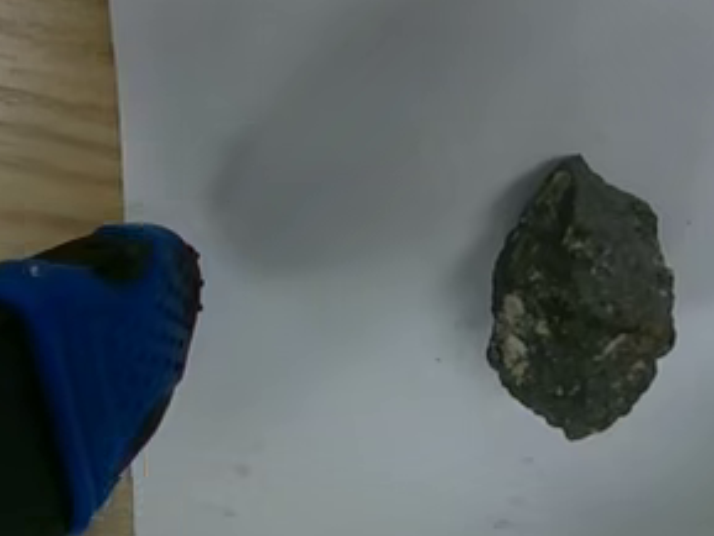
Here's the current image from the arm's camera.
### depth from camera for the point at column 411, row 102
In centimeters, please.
approx. 11.1 centimeters

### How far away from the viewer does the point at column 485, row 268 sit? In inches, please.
approx. 4.8 inches

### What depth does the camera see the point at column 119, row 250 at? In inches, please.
approx. 4.2 inches

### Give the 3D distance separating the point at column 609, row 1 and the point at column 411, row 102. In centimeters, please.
approx. 2.5 centimeters

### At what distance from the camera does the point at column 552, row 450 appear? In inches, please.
approx. 5.3 inches

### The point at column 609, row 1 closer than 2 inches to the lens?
no

